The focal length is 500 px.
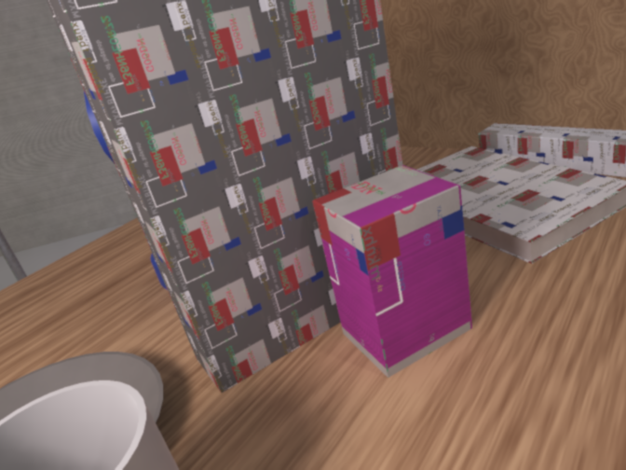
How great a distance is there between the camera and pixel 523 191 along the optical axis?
50.0cm

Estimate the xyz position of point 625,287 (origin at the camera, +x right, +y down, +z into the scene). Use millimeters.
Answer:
(243, 41, 368)

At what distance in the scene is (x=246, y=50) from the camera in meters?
0.306

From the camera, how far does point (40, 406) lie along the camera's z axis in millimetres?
237

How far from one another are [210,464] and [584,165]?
50.2 centimetres

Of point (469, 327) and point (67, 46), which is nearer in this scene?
point (67, 46)

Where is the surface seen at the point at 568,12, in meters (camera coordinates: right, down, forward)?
(0.382, -0.333, 0.713)

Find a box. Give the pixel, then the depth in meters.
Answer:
[397,264], 0.312 meters

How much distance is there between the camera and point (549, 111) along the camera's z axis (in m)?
0.795

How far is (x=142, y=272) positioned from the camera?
0.574 metres

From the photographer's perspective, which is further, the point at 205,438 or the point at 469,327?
the point at 469,327

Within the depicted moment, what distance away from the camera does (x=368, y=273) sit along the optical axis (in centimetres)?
30.4

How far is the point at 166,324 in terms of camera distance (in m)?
0.467

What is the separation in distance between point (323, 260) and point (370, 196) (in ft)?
0.251

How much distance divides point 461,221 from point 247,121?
15.4 centimetres

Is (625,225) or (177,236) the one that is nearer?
(177,236)

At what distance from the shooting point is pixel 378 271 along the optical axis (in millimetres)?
307

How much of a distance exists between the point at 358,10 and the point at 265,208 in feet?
0.489

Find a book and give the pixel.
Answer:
[528, 200]
